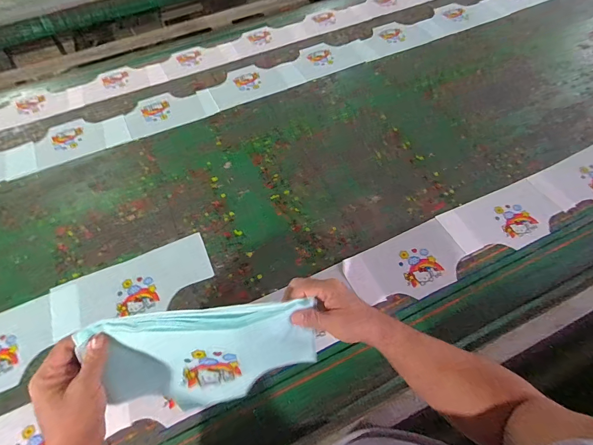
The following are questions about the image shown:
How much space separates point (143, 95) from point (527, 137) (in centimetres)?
102.9

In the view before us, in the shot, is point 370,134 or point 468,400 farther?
point 370,134

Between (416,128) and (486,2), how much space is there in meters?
0.69

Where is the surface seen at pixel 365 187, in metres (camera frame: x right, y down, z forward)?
(0.158, -0.081, 0.808)

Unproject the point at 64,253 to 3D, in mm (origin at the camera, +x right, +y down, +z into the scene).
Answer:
(-491, 67, 745)

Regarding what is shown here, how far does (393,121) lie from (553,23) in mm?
666

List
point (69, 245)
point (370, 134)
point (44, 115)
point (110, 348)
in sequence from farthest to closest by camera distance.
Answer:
1. point (44, 115)
2. point (370, 134)
3. point (69, 245)
4. point (110, 348)

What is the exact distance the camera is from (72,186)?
0.84 metres

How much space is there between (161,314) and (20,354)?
1.270ft

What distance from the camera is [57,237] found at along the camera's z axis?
2.504 feet

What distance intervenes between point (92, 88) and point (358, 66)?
2.609 ft

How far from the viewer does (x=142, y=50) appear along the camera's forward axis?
1.24 metres

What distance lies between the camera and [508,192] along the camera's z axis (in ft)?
2.57

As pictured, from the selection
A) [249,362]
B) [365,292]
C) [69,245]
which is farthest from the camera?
[69,245]

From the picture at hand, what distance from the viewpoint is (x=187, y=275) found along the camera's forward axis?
71.0cm

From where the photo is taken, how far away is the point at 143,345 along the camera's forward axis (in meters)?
0.46

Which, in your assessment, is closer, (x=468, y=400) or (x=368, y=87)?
(x=468, y=400)

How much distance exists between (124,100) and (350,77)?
25.85 inches

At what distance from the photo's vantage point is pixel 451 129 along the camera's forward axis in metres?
0.89

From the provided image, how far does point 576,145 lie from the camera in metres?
0.83

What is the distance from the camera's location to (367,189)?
2.638 feet

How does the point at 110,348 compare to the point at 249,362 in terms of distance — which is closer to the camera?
the point at 110,348

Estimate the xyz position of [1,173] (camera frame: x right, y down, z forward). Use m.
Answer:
(-0.732, -0.122, 0.872)
